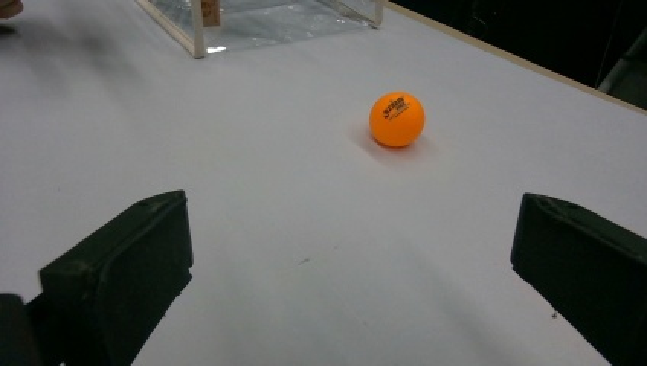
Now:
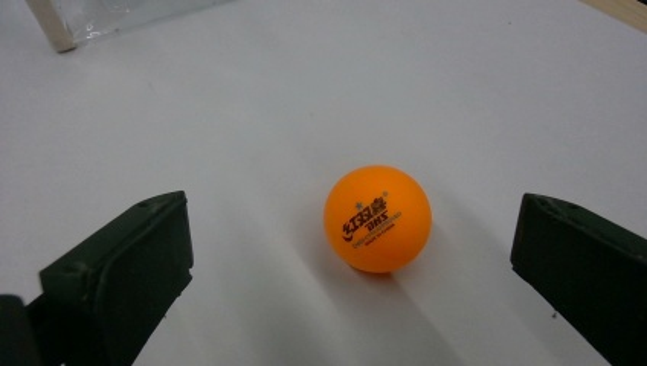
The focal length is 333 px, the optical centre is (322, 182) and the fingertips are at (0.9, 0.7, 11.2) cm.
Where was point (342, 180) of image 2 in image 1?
[378, 100]
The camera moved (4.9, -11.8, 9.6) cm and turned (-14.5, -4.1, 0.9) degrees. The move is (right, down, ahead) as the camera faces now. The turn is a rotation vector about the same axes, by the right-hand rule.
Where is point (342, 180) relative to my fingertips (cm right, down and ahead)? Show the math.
Match in image 1: (378, 100)
Lens distortion: small
With the camera's turn undone = (378, 100) rotated by (14.5, 4.1, -0.9) degrees = (408, -1)
Parallax in y = -1 - 180 = -181 px
Pixels from centre = -1 - 182 = -183 px
Depth = (focal length * move down - pixels from centre * move ahead) / parallax = (333 * (-11.8) - (-183) * 9.6) / (-181) = (-3929.4 - (-1756.8)) / (-181) = -2172.6 / (-181) = 12.0 cm
Right of the camera = (x - centre x) * depth / focal length = (342 - 322) * 12.0 / 333 = 0.7 cm
Down from the camera = (y - centre y) * depth / focal length = (180 - 182) * 12.0 / 333 = -0.1 cm
Offset = (right, down, depth) - fingertips = (0.7, -0.1, 12.0) - (0.9, 0.7, 11.2) = (-0.2, -0.8, 0.8) cm
Would closing now pinch that exact spot? maybe
